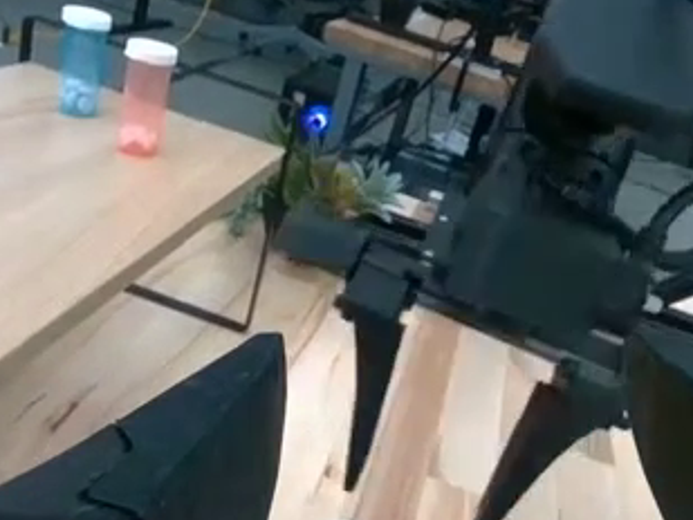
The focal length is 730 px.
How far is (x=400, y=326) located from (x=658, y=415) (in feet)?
0.609

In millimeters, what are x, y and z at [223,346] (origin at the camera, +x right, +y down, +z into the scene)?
(-87, 62, 529)

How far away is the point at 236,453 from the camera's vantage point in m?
0.082

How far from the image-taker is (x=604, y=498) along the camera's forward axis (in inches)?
19.05

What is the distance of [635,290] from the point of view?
223 mm

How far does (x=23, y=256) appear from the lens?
0.298 metres

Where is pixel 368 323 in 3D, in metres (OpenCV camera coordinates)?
(0.009, 0.024, 0.276)

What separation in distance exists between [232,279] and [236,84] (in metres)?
2.969

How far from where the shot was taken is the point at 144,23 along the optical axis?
3.961 meters

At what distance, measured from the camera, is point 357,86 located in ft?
6.972

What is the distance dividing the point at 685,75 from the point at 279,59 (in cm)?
398.0

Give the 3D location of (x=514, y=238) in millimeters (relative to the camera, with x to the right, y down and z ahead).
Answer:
(54, -7, 231)

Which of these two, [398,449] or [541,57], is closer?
[541,57]

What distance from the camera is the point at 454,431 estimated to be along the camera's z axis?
51.1 cm

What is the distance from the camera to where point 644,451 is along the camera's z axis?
0.097 metres

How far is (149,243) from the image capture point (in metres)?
0.336

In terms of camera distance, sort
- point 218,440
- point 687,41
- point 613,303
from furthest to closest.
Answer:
point 613,303 > point 687,41 > point 218,440

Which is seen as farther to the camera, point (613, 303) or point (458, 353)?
point (458, 353)

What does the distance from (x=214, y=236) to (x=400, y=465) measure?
30.0cm

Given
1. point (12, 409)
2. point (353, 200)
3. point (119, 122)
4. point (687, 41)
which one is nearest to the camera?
point (687, 41)

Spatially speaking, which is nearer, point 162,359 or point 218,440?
point 218,440

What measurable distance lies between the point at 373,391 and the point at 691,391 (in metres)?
0.209

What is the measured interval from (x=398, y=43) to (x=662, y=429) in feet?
6.558
